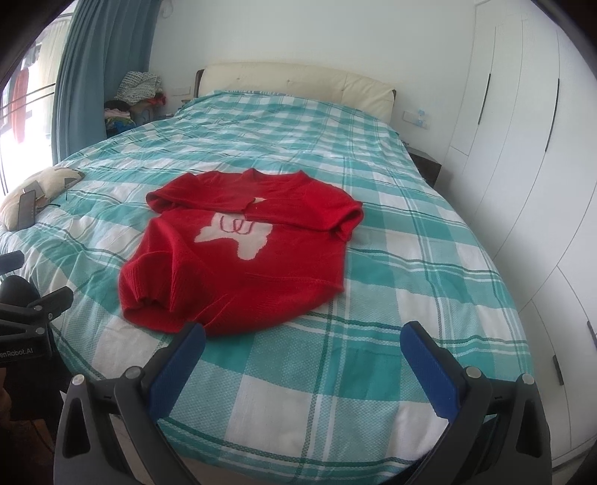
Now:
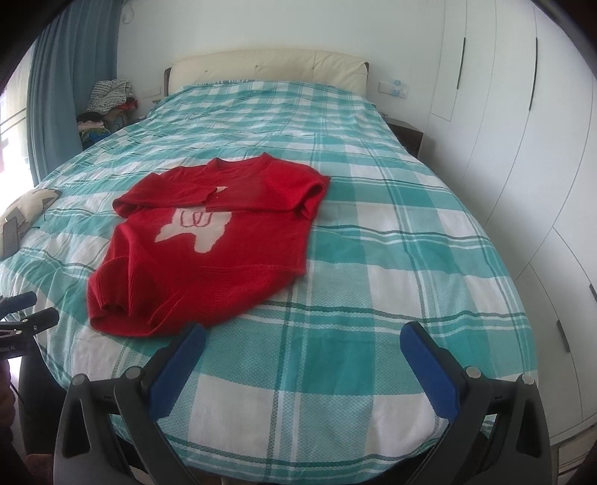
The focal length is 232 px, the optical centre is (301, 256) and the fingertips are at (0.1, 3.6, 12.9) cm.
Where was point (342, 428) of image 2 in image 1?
[370, 430]
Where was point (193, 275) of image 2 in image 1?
[239, 280]
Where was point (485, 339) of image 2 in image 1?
[491, 361]
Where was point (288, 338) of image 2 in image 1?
[329, 347]
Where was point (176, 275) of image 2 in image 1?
[221, 278]
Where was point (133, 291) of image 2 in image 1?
[176, 288]
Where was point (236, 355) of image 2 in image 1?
[279, 360]
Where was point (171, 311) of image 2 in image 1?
[221, 312]
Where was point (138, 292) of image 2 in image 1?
[183, 290]
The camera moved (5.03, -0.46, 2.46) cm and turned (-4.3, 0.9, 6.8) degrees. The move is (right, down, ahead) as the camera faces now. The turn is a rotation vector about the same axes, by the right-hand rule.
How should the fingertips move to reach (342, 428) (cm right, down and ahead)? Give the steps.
In image 1: (370, 430)
Lens distortion: too large to triangulate
Estimated depth ≈ 16.8 cm
Right of the camera ≈ 3.8 cm
Down from the camera ≈ 15.9 cm
Offset = (right, down, depth) - fingertips = (3.8, 15.9, 16.8) - (0.1, 3.6, 12.9) = (3.7, 12.3, 3.9) cm
Between the fingers? no
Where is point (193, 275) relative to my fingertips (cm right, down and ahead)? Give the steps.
In image 1: (239, 280)
Lens distortion: too large to triangulate
Estimated depth ≈ 26.1 cm
Right of the camera ≈ -13.2 cm
Down from the camera ≈ 2.3 cm
Offset = (right, down, depth) - fingertips = (-13.2, 2.3, 26.1) - (0.1, 3.6, 12.9) = (-13.3, -1.3, 13.2) cm
Between the fingers? no
